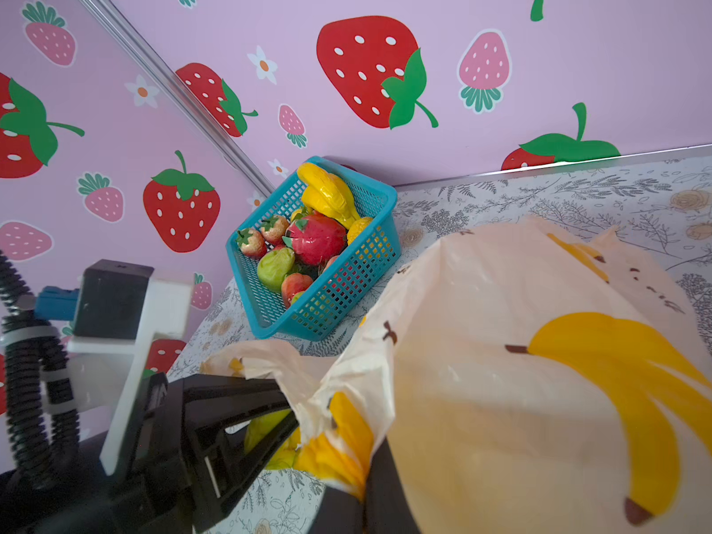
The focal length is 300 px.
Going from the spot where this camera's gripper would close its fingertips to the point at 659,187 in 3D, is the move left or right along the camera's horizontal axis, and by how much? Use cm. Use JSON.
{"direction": "right", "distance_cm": 33.2}

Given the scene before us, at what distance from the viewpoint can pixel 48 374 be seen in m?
0.145

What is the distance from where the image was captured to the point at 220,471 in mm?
179

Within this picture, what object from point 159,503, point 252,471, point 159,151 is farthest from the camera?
point 159,151

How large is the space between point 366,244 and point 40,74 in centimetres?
69.1

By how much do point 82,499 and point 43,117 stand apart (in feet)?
2.374

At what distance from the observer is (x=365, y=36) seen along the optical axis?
42.8 centimetres

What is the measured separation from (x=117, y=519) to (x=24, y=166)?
714 mm

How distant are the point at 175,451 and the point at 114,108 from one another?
2.510ft

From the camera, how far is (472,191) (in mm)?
473

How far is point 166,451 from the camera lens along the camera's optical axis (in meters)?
0.146

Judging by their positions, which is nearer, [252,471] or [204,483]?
[204,483]

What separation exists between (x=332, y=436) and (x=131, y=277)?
0.126 meters

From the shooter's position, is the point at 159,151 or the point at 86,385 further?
the point at 159,151

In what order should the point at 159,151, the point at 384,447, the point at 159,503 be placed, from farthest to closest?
the point at 159,151 → the point at 159,503 → the point at 384,447

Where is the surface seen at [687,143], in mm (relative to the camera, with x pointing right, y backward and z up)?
(395, -341, 138)

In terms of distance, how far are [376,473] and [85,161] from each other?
81.3cm

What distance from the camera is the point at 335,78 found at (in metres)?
0.507

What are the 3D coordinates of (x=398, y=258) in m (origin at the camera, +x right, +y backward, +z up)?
(0.068, -0.478, 0.013)

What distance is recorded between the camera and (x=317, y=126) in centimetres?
61.2

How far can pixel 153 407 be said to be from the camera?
178 mm

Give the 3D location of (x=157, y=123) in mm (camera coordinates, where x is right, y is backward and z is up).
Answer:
(-458, -698, 312)

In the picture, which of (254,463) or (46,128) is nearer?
(254,463)

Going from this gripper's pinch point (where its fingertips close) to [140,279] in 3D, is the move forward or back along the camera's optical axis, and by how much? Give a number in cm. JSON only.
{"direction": "forward", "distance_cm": 5.0}

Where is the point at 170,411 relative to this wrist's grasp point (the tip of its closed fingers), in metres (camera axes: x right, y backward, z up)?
(-0.105, -0.077, -0.027)

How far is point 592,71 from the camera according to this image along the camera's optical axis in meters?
0.332

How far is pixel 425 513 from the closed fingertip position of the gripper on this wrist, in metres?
0.045
